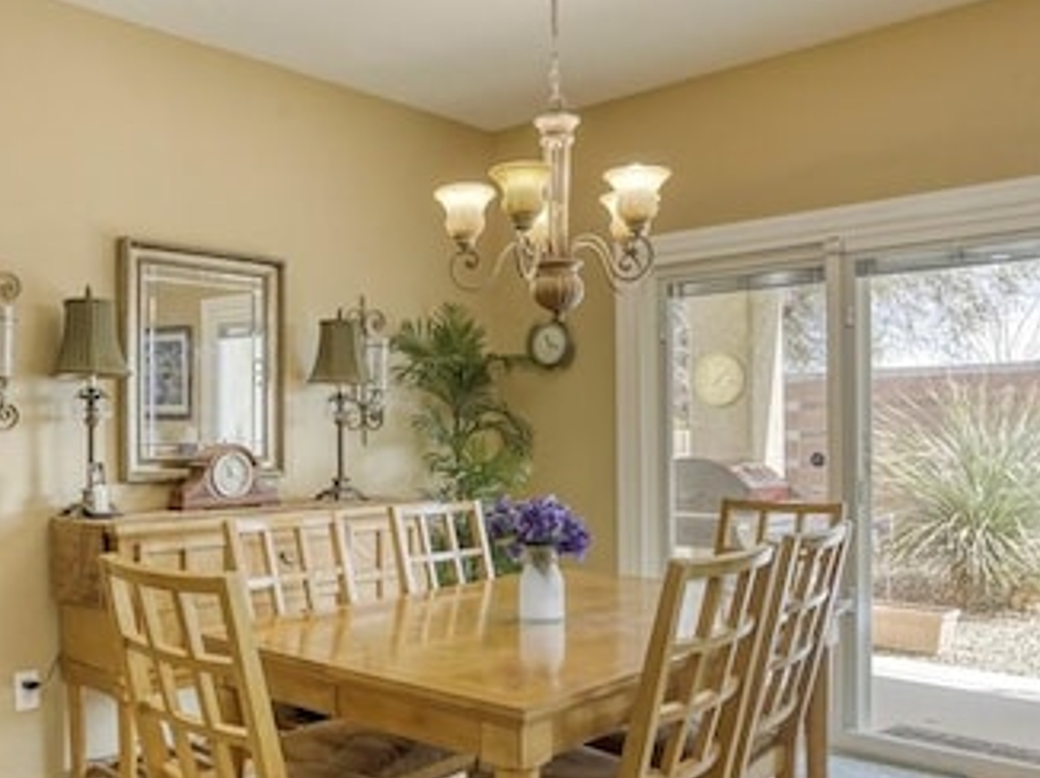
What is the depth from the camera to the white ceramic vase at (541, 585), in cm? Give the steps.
Edges: (542, 546), (541, 625)
Real size across the line of sight ~ 20.6 cm
Size in the image = sqrt((542 - 541)**2 + (625 - 546)**2) = 79 px
Focal length ~ 1000 px
Depth = focal length * real size / size in the image = 1000 * 20.6 / 79 = 260.8 cm
